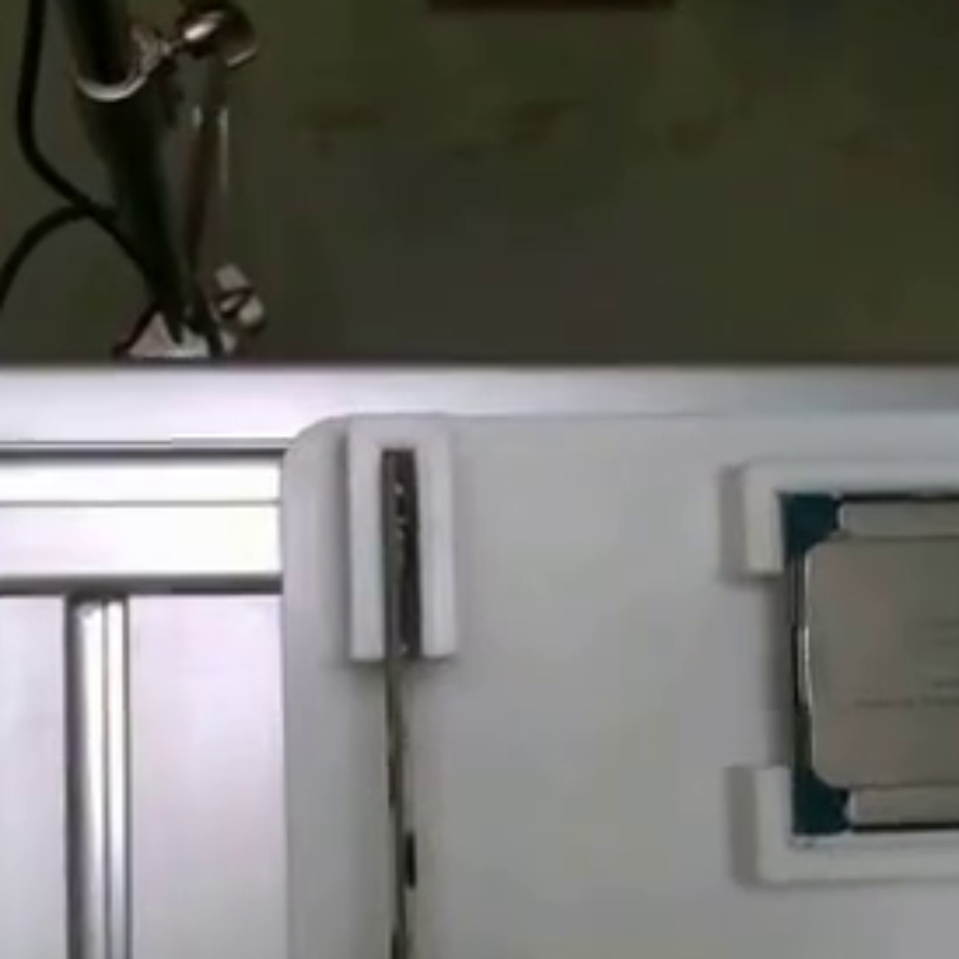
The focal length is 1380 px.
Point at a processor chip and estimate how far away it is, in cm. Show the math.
Location: (936, 628)
Edges: (928, 498), (937, 827)
Span in pixels = √((937 − 928)² + (827 − 498)²) = 329 px
Real span ≈ 5.1 cm
Distance = focal length × real span ÷ span in pixels = 1380 × 5.1 ÷ 329 = 21.4 cm
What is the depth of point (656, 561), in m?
0.22
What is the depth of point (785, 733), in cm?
21.9
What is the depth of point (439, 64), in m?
1.11
